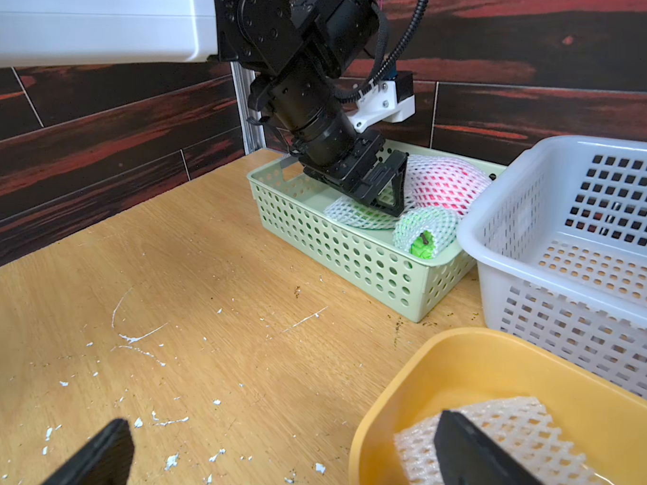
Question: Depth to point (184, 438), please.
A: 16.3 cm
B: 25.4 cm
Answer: B

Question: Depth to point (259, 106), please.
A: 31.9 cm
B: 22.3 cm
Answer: A

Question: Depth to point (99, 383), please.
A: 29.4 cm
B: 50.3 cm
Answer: A

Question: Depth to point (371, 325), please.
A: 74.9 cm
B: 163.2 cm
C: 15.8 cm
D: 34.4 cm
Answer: D

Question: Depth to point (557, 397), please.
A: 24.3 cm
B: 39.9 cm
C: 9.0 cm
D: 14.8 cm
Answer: A

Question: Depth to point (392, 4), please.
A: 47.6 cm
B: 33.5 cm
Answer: A

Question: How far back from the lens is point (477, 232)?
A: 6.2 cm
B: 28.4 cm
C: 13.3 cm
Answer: B

